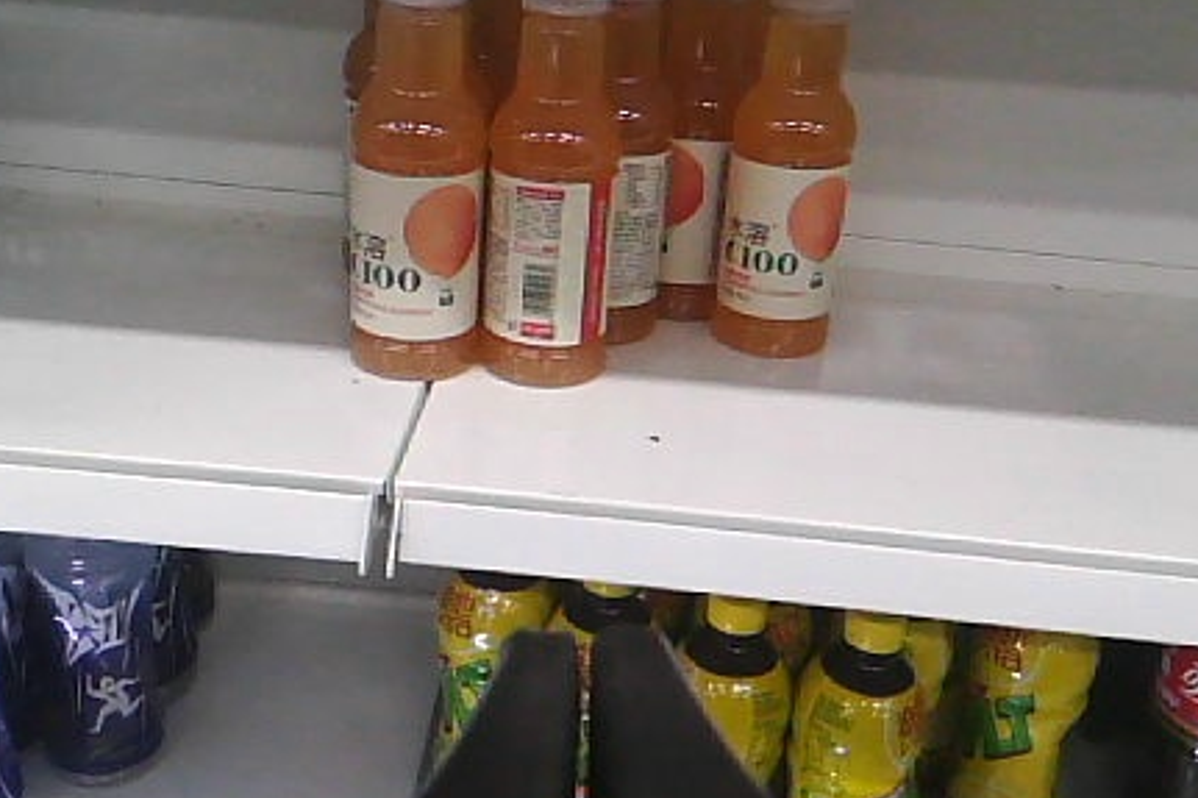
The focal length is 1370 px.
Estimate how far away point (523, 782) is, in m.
0.09
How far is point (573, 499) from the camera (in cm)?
58.7
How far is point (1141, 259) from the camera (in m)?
0.87
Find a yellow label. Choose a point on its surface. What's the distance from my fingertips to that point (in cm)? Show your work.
Where the fingertips would meet: at (577, 732), depth: about 12.0 cm
Yellow label: at (851, 749), depth: about 69.4 cm
Forward = object depth - fingertip depth = 69.4 - 12.0 = 57.4 cm
Right of the fingertips: about 13.9 cm
Down from the fingertips: about 15.1 cm
Total distance = sqrt(forward^2 + right^2 + down^2) = sqrt(57.4^2 + 13.9^2 + 15.1^2) = 61.0 cm
